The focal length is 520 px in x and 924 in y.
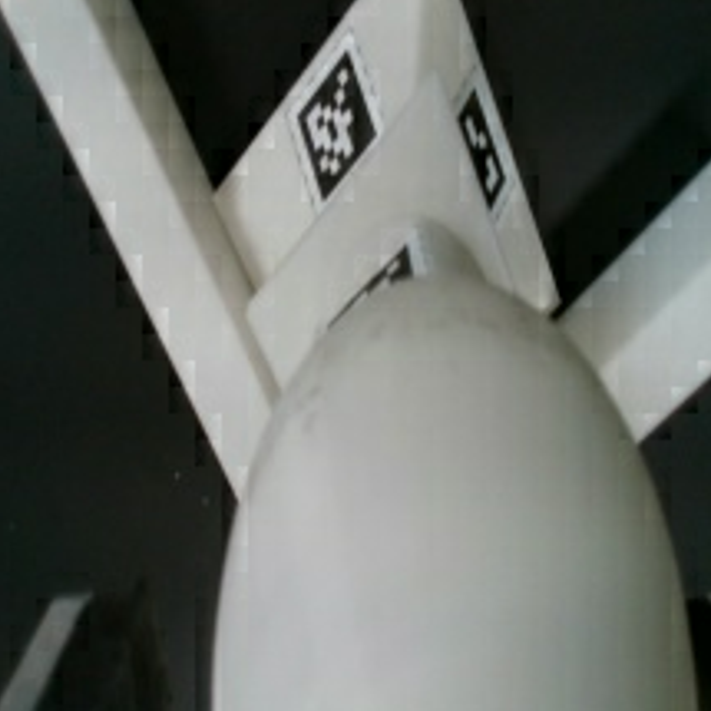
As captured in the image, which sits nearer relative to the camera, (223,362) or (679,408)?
(223,362)

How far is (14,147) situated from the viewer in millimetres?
178

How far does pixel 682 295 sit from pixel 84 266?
0.651 feet

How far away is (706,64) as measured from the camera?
0.175 m

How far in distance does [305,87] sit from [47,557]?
0.495ft

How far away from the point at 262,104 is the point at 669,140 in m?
0.140

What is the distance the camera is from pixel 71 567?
21.5 cm

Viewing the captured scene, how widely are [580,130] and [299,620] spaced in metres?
0.157

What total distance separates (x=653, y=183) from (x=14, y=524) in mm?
252

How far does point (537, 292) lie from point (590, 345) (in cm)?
2.0

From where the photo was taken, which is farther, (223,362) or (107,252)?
(107,252)

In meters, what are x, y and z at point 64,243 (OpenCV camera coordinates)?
(-0.103, -0.022, 0.186)

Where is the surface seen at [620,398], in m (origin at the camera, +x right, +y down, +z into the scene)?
(0.084, 0.008, 0.165)

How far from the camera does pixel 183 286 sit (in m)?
0.158

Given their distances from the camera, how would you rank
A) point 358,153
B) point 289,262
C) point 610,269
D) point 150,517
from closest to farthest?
point 289,262, point 358,153, point 610,269, point 150,517

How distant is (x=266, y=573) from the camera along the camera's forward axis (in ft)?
0.221

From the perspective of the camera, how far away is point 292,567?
65mm

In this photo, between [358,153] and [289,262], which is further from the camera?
[358,153]

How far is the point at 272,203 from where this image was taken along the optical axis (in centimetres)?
17.4

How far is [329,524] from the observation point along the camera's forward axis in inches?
2.49

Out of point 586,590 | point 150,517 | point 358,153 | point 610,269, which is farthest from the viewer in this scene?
point 150,517

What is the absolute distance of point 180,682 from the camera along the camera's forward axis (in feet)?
0.749

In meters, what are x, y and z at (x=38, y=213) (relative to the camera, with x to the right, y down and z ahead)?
(-0.110, -0.028, 0.183)
